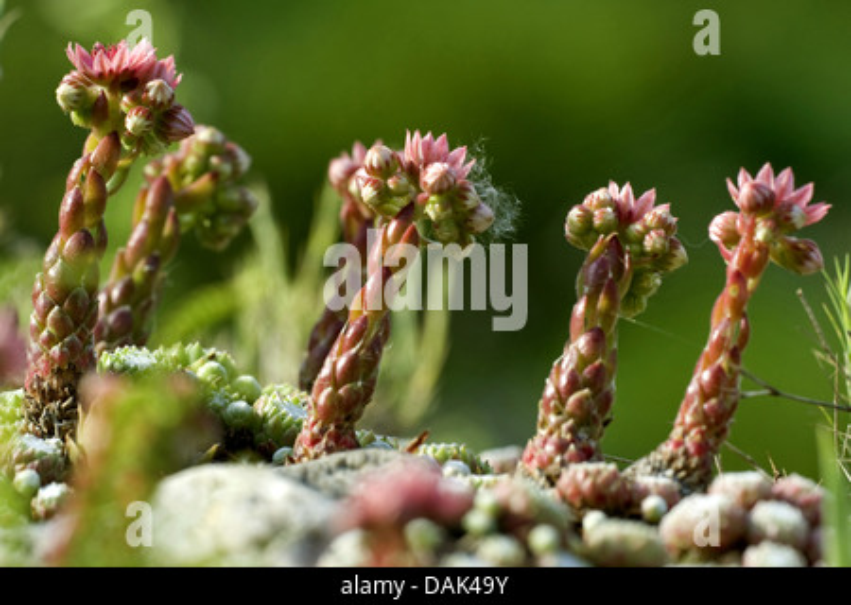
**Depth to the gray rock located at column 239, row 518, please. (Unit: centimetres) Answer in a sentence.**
The depth is 42.0 centimetres.

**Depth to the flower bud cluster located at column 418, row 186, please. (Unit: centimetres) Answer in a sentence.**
The depth is 49.8 centimetres.

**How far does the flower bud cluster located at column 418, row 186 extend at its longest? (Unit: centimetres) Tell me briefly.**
Roughly 4.2 centimetres at its longest.

